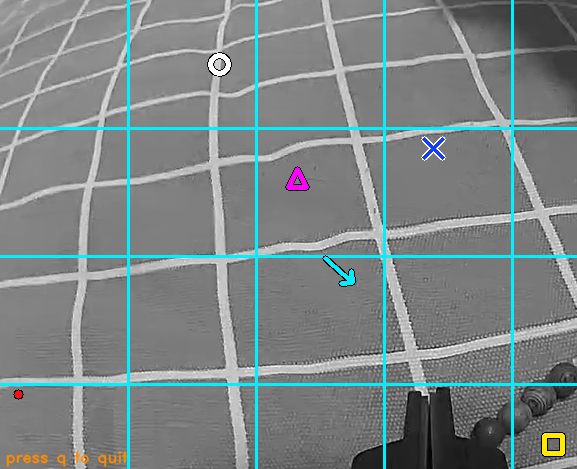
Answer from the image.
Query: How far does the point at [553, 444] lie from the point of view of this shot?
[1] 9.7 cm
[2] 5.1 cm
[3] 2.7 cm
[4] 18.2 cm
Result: 1
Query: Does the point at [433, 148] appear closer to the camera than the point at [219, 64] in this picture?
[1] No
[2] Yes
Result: 2
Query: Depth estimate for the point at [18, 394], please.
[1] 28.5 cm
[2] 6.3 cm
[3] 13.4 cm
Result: 3
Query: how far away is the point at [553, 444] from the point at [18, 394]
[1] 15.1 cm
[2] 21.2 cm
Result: 1
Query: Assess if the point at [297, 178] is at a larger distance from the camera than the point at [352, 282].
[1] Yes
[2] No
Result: 1
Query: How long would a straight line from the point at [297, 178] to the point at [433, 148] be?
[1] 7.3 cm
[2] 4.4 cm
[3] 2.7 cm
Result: 2
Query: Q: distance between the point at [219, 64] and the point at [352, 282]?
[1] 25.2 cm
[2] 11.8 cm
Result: 2
